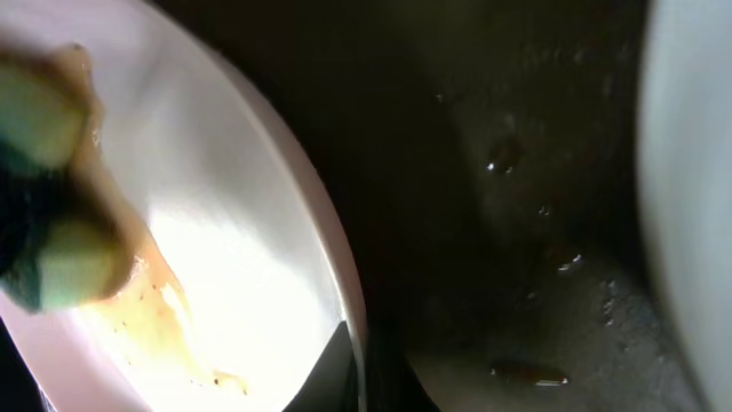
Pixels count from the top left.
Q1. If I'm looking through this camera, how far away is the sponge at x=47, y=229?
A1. 13.3 centimeters

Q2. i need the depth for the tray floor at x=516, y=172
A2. 7.4 centimeters

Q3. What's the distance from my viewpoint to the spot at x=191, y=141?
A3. 11.1 centimeters

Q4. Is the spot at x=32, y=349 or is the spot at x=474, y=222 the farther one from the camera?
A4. the spot at x=32, y=349

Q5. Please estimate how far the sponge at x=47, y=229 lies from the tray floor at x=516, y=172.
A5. 15.8 centimeters

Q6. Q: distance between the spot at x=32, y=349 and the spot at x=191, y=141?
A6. 13.8 centimeters

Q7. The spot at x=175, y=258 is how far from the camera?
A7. 13.0 centimeters

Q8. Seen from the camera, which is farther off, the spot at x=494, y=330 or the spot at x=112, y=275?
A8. the spot at x=112, y=275

